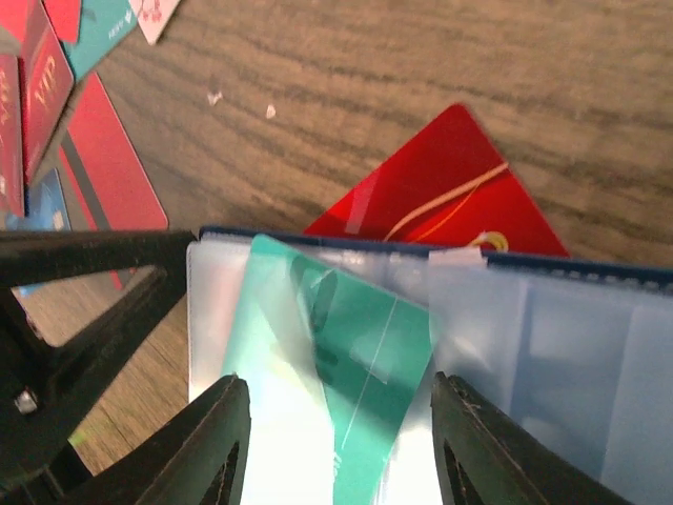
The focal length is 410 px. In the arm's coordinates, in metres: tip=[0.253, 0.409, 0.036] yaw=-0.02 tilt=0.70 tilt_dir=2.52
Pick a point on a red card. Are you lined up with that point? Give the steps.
Red card: at (445, 189)
Spot straight below the gripper: (353, 393)
Error right in the picture ≈ 0.017 m
Error up in the picture ≈ 0.049 m
Picture right, in the arm's axes = (cos(yaw), sin(yaw)) = (cos(-0.02), sin(-0.02)) = (1.000, -0.020)
Picture up, in the arm's axes = (-sin(yaw), cos(yaw)) = (0.020, 1.000)
Move = error right · picture right + error up · picture up = 0.017 · (1.000, -0.020) + 0.049 · (0.020, 1.000) = (0.018, 0.049) m
Target = tip + move = (0.253, 0.409) + (0.018, 0.049) = (0.271, 0.458) m
Length of the move = √(0.018² + 0.049²) = 0.052 m
Lined up (within 0.02 m)? 0.052 ≥ 0.02, so no
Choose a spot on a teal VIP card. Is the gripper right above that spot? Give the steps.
Teal VIP card: at (330, 351)
Spot straight below the gripper: (353, 393)
Error right in the picture ≈ -0.006 m
Error up in the picture ≈ 0.010 m
Picture right, in the arm's axes = (cos(yaw), sin(yaw)) = (cos(-0.02), sin(-0.02)) = (1.000, -0.020)
Picture up, in the arm's axes = (-sin(yaw), cos(yaw)) = (0.020, 1.000)
Move = error right · picture right + error up · picture up = -0.006 · (1.000, -0.020) + 0.010 · (0.020, 1.000) = (-0.006, 0.010) m
Target = tip + move = (0.253, 0.409) + (-0.006, 0.010) = (0.247, 0.419) m
Length of the move = √((-0.006)² + 0.010²) = 0.012 m
Lined up (within 0.02 m)? 0.012 < 0.02, so yes
